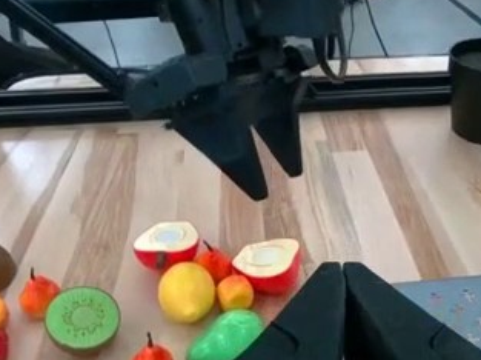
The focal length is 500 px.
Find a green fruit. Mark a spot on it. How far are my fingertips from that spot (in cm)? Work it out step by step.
Where the fingertips would meet: pixel (343, 283), depth ≈ 10.9 cm
Green fruit: pixel (82, 311), depth ≈ 36.0 cm
Ahead = object depth - fingertip depth = 36.0 - 10.9 = 25.1 cm
Right of the fingertips ≈ -16.5 cm
Down from the fingertips ≈ 6.4 cm
Distance = √(ahead² + right² + down²) = √(25.1² + (-16.5)² + 6.4²) = 30.7 cm
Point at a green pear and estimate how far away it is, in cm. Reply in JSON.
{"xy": [235, 328], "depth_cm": 36.2}
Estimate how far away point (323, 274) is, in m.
0.096
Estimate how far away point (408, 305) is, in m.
0.081
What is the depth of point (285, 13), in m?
0.316
